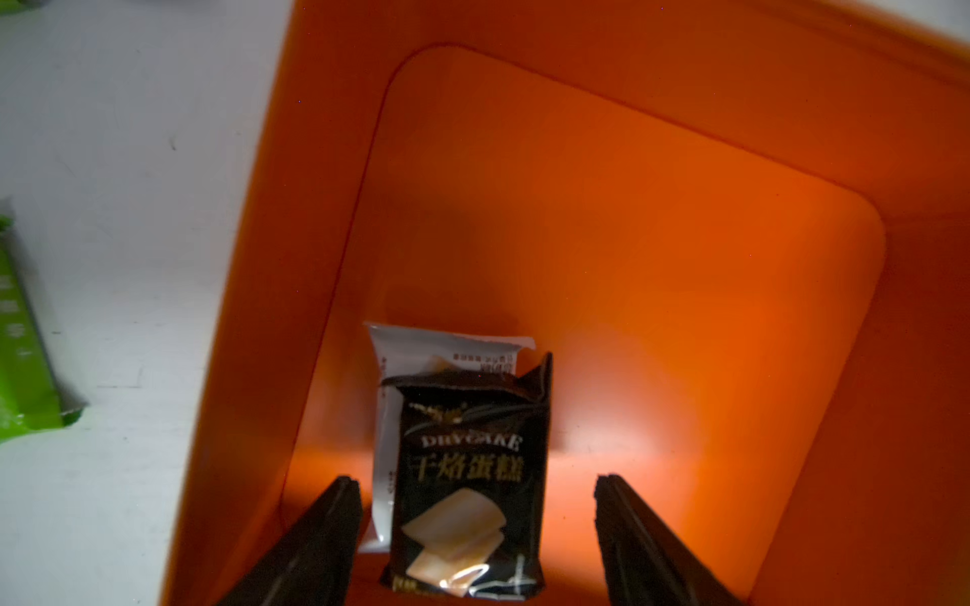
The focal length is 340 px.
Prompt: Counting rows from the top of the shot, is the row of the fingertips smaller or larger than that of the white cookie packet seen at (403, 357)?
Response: Larger.

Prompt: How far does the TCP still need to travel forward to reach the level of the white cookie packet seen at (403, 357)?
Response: 25 mm.

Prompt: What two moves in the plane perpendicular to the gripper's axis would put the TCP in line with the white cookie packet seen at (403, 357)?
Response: Left: 24 mm; up: 24 mm.

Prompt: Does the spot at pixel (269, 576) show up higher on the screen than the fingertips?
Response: No.

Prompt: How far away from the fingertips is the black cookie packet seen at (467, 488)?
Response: 4 mm.

